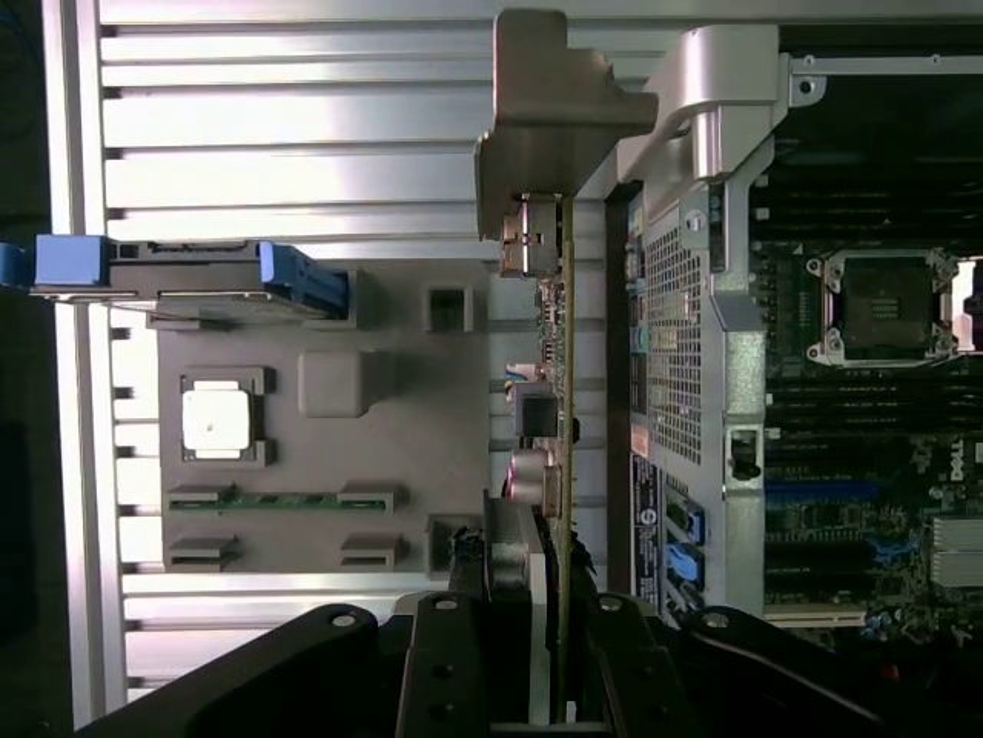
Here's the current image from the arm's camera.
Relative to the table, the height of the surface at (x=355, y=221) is 0 cm.
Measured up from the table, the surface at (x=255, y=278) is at 15 cm.
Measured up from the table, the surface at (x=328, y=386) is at 14 cm.
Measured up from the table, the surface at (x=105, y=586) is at 0 cm.
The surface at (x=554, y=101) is 30 cm above the table.
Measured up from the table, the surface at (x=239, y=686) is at 32 cm.
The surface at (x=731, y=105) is 15 cm above the table.
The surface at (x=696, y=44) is 16 cm above the table.
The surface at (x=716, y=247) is 14 cm above the table.
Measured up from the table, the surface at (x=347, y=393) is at 14 cm.
